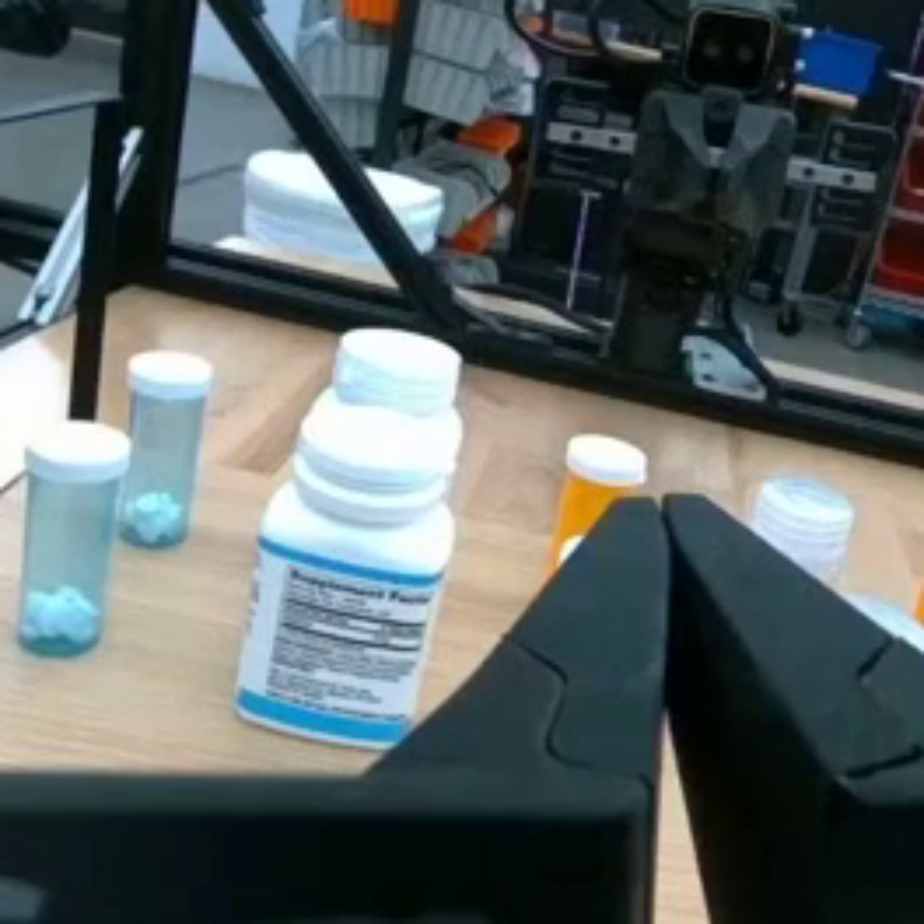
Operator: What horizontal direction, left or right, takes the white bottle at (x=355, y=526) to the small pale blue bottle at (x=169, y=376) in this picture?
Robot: left
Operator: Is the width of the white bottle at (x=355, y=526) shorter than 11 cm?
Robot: yes
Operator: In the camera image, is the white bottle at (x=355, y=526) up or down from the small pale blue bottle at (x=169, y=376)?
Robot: down
